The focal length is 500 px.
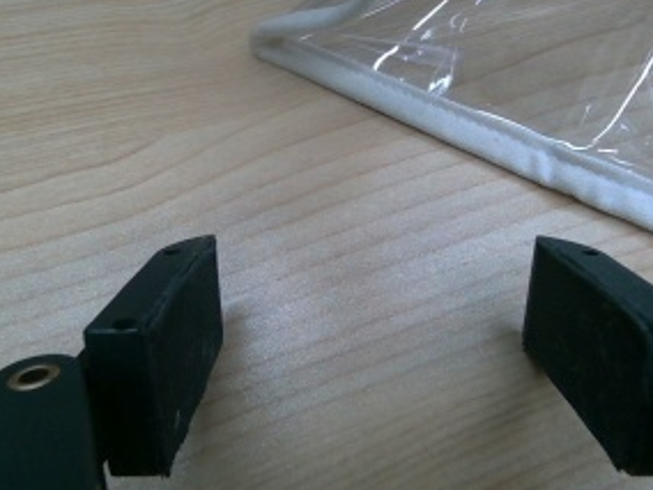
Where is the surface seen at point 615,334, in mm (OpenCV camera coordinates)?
(47, 15, 81)

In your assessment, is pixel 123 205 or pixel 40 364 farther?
pixel 123 205

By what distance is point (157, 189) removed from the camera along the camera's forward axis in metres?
0.164

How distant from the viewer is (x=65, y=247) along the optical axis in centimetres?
14.5

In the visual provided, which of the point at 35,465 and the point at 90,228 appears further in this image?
the point at 90,228

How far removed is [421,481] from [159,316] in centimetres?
9.0

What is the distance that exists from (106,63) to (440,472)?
184 mm

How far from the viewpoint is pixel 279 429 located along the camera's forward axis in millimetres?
128

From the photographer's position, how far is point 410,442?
133 mm

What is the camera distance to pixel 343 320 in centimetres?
14.8

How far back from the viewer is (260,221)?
0.163 m

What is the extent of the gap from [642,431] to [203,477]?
0.093m

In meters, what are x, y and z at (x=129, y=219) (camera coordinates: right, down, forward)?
(-0.061, -0.008, 0.155)

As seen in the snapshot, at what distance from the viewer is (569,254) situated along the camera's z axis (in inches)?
3.79

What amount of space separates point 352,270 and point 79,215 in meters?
0.086

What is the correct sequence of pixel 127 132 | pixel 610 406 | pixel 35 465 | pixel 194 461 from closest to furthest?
1. pixel 35 465
2. pixel 610 406
3. pixel 194 461
4. pixel 127 132

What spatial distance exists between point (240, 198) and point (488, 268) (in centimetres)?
8.5

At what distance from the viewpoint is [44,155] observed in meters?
0.161

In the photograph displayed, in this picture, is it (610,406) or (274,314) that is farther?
(274,314)

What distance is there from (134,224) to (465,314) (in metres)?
0.106

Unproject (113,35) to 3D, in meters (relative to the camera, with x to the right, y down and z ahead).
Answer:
(-0.086, -0.085, 0.202)

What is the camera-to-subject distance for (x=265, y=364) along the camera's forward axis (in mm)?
136

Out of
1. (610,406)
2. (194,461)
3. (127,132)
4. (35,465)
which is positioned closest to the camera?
(35,465)
